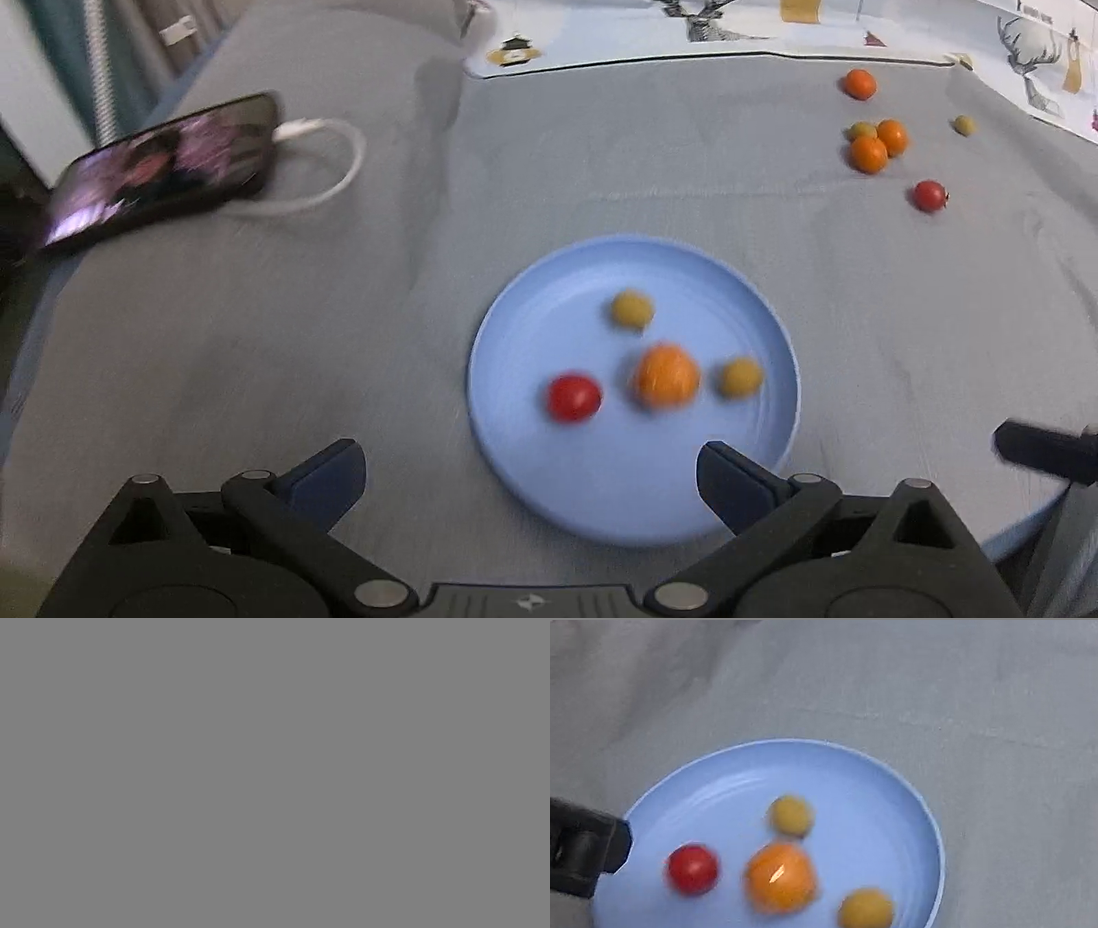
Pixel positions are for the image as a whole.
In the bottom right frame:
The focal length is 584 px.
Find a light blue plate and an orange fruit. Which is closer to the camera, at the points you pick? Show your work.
Light blue plate: pixel (869, 776), depth ≈ 36.4 cm
Orange fruit: pixel (782, 878), depth ≈ 30.9 cm
Depths: 30.9 < 36.4
Answer: orange fruit
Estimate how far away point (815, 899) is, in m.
0.325
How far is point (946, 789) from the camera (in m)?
0.383
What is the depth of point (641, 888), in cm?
33.3
